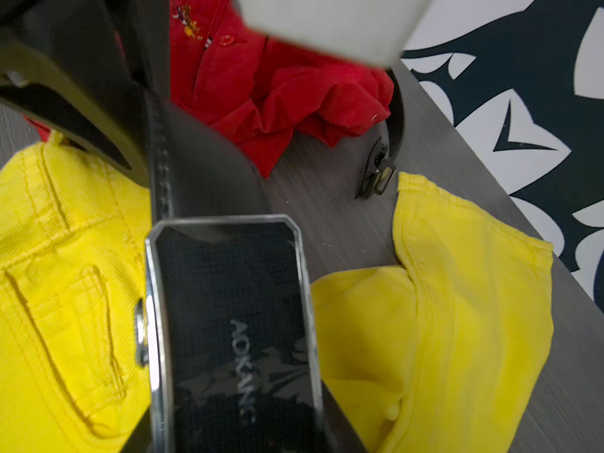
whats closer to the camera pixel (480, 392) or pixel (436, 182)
Pixel (480, 392)

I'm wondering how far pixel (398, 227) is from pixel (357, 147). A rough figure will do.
110 millimeters

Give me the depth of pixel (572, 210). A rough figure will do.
447 millimeters

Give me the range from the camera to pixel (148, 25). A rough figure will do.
87 millimeters

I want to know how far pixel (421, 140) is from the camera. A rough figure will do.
453 millimeters

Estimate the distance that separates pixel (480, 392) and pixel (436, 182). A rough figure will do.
238 millimeters

